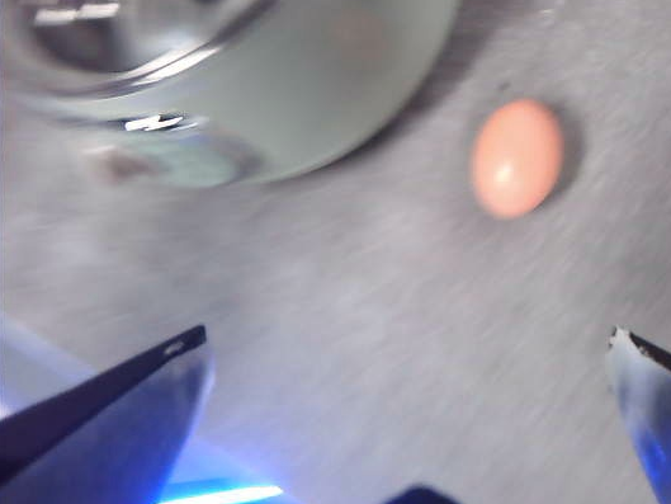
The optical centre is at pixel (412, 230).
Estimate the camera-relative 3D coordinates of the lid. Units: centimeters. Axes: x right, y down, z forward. (-18.6, -13.9, 35.4)
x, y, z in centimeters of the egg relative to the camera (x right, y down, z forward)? (5.0, -3.1, 27.5)
